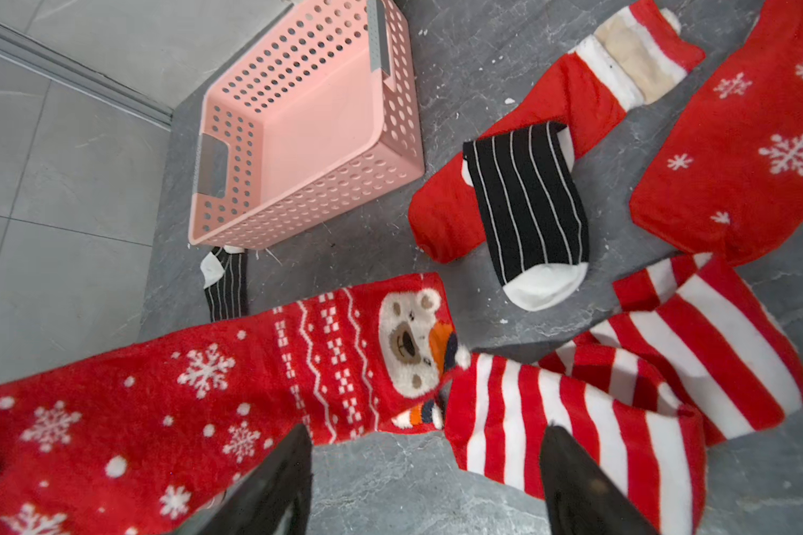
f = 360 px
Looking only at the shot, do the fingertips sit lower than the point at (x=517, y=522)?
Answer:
No.
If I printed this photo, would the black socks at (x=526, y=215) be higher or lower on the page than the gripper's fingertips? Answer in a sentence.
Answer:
The black socks at (x=526, y=215) is higher in the photo.
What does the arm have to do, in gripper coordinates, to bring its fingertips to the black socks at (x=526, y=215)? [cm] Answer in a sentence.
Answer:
Move the gripper 7.0 cm right, 2.1 cm down and 18.9 cm forward.
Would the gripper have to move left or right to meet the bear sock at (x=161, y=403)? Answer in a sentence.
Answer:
I'm going with left.
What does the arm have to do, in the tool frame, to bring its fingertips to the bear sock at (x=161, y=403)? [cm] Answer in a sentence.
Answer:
In the gripper's frame, the offset from the fingertips to the bear sock at (x=161, y=403) is 12.0 cm left, 4.5 cm down and 4.7 cm forward.
